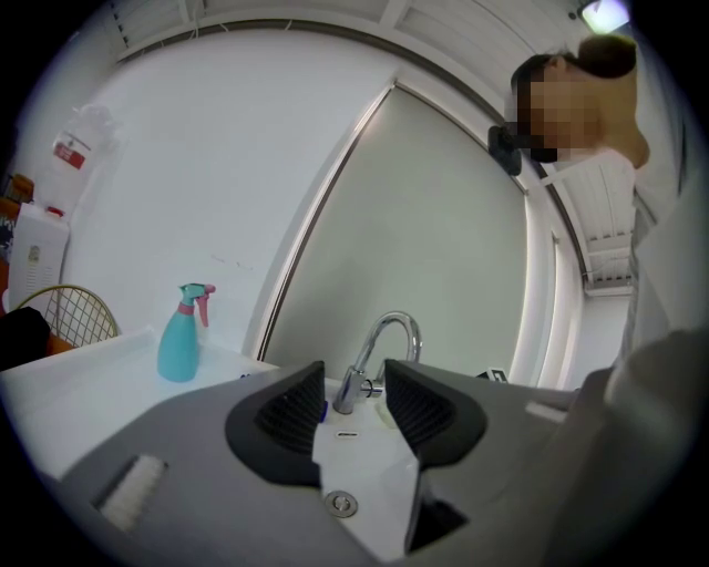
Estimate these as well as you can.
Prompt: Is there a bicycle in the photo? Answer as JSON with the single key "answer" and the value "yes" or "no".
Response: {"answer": "no"}

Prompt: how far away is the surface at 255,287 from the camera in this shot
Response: The surface at 255,287 is at a depth of 33.4 cm.

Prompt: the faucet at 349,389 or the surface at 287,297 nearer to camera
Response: Comparing the faucet at 349,389 with the surface at 287,297, the nearer to the camera is the faucet at 349,389.

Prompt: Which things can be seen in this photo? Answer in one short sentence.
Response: The photo shows a spray bottle, a faucet, a sink, a white brush-like object, a gripper and a person.

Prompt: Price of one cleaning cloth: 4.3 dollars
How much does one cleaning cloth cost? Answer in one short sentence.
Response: One cleaning cloth costs 4.3 dollars.

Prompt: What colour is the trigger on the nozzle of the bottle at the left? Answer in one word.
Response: Pink

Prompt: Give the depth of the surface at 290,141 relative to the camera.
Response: The surface at 290,141 lies at roughly 37.0 cm from the camera.

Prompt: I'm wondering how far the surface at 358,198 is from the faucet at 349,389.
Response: The distance of the faucet at 349,389 from the surface at 358,198 is about 62.3 cm.

